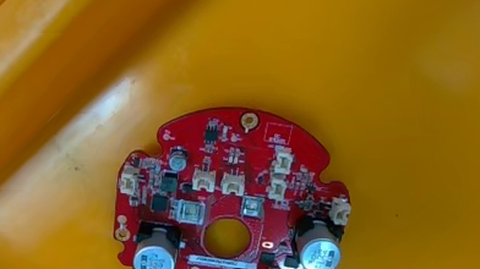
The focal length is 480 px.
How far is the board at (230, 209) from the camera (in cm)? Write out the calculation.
True size ≈ 8.7 cm
Endpoints: (118, 182), (341, 237)
Size in the image = √((341 - 118)² + (237 - 182)²) = 230 px
Distance from the camera = focal length · true size / size in the image = 480 · 8.7 / 230 = 18.2 cm
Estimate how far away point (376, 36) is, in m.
0.184
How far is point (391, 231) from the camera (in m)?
0.205
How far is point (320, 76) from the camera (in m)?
0.188
